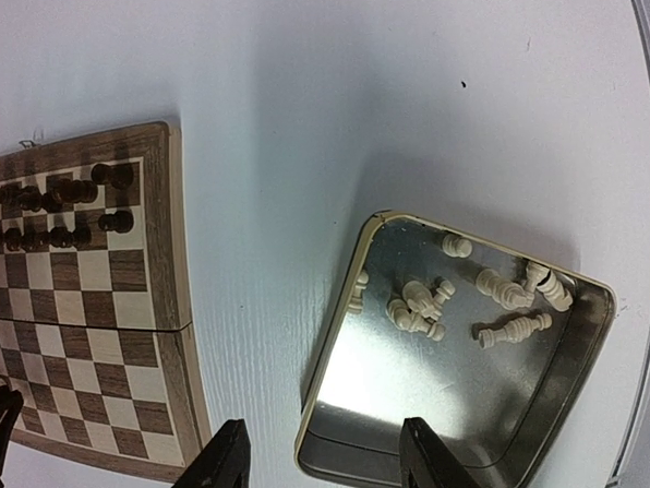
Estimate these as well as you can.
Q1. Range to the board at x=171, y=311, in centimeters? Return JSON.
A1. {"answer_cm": 23.9}

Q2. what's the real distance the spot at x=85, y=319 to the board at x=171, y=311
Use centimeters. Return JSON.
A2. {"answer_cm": 8.0}

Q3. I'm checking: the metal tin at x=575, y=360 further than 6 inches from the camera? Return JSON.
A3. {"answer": true}

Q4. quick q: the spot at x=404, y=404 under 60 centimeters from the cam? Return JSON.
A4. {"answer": true}

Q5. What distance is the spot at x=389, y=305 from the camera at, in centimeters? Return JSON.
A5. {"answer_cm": 25.1}

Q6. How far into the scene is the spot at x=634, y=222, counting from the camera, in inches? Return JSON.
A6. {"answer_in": 9.7}

